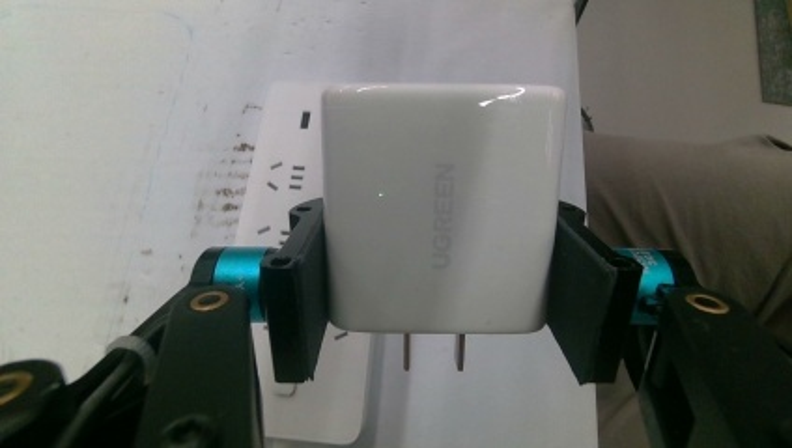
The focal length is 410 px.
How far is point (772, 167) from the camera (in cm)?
38.4
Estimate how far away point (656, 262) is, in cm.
8.1
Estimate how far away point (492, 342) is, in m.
0.245
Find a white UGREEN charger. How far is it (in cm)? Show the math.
Position in the image: (441, 154)
Opposite edges: (444, 84), (444, 333)
Apparent size = 333 − 84 = 249 px
Actual size ≈ 5.4 cm
Depth = focal length × actual size ÷ apparent size = 410 × 5.4 ÷ 249 = 8.9 cm
